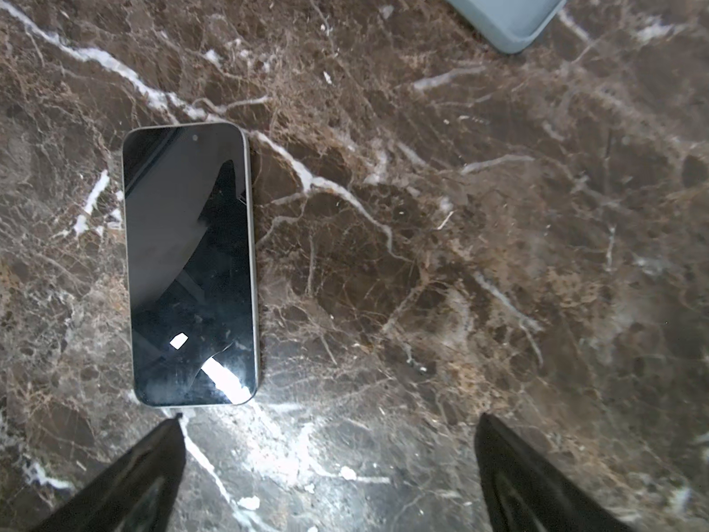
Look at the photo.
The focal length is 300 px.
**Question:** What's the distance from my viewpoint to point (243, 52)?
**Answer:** roughly 170 mm

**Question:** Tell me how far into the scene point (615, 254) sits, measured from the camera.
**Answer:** roughly 180 mm

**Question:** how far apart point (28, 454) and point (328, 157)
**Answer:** roughly 241 mm

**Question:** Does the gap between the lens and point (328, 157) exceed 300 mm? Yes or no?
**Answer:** no

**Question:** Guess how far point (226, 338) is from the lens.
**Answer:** roughly 160 mm

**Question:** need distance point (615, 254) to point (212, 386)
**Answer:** roughly 237 mm

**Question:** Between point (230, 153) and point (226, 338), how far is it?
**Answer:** roughly 96 mm

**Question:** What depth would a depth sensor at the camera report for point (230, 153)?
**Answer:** roughly 158 mm

